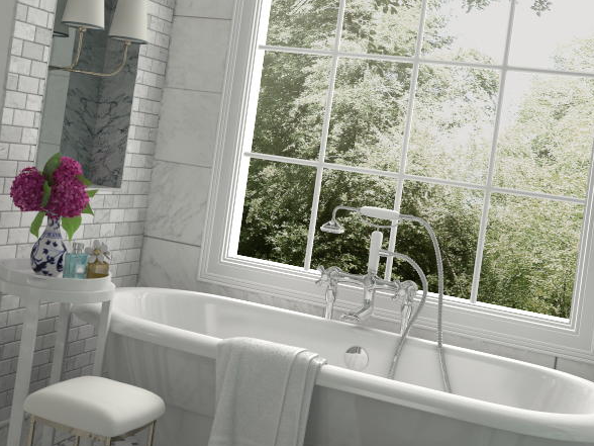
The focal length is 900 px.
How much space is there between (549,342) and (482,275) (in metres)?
5.21

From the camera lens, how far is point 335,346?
3.83 meters

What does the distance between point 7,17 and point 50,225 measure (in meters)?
0.81

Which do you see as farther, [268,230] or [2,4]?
[268,230]

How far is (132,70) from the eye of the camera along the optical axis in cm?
415

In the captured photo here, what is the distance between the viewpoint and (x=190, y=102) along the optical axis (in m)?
4.36

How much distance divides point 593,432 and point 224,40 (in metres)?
2.43

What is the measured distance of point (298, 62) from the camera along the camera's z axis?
956 cm

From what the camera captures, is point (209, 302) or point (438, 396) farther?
point (209, 302)

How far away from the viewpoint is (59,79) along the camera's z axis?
3.90 m

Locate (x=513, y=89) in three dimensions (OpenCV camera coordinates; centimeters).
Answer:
(210, -130, 882)

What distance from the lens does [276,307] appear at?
3980 mm

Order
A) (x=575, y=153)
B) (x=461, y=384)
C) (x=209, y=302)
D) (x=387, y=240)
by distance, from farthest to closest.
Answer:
(x=387, y=240) → (x=575, y=153) → (x=209, y=302) → (x=461, y=384)

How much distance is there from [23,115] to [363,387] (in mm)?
1652

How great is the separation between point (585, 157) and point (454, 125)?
1253 mm

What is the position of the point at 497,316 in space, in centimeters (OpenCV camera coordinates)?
(84, 38, 389)

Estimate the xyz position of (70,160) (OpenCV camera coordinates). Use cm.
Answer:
(-85, -23, 328)

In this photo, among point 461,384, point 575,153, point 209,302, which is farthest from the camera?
point 575,153

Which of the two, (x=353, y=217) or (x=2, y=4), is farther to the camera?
(x=353, y=217)

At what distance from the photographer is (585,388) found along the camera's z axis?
3386mm

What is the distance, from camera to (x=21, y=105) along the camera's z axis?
11.1ft

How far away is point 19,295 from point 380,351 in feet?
4.94

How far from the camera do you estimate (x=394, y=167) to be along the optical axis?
9.24 metres
